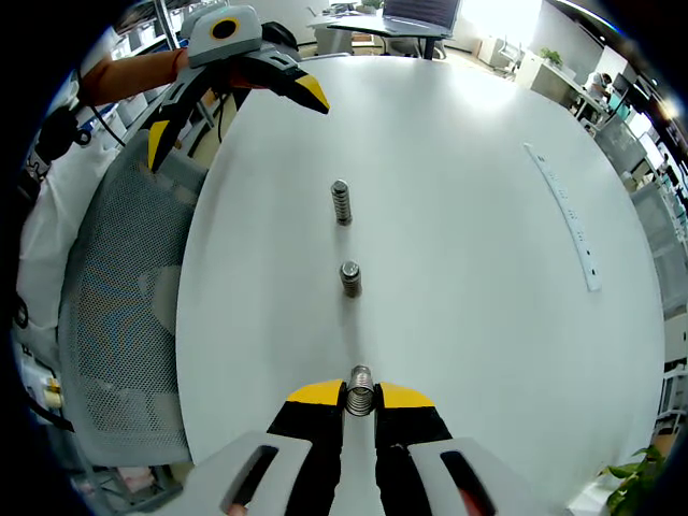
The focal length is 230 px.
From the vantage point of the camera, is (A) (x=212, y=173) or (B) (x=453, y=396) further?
(A) (x=212, y=173)

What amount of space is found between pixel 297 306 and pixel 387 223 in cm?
12.8

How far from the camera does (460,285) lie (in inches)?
8.45

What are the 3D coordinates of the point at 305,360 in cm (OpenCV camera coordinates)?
(-4.4, 8.0, 19.5)

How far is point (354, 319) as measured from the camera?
20.7 centimetres

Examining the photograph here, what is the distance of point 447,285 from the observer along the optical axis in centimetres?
21.5

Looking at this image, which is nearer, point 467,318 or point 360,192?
point 467,318

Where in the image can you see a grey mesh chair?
(119, 324)

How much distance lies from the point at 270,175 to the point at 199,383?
26.9 cm

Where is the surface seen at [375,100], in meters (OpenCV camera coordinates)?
(0.039, -0.316, 0.328)

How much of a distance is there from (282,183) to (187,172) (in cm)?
17.5

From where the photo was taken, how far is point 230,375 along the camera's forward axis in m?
0.189

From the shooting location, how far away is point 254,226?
24.3 cm

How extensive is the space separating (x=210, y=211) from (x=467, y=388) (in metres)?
0.368

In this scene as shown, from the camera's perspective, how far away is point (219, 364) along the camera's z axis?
19.3cm

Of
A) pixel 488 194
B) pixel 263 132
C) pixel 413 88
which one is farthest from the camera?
pixel 413 88

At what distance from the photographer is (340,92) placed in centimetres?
34.2

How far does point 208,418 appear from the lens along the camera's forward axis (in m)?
0.172
